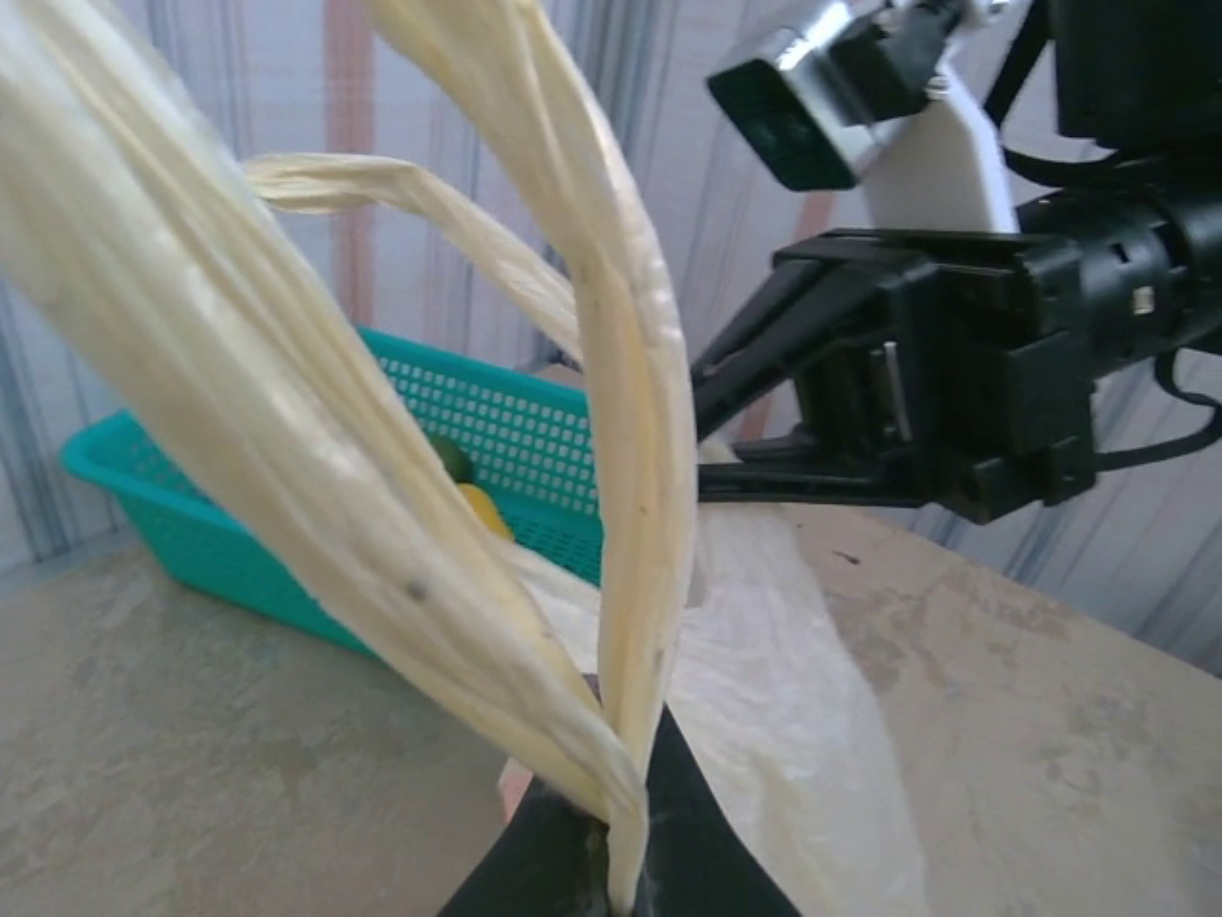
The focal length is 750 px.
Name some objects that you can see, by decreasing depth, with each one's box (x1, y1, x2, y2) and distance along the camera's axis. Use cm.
1. teal plastic basket: [63, 331, 601, 648]; 61.2 cm
2. yellow fruit: [458, 483, 514, 541]; 54.7 cm

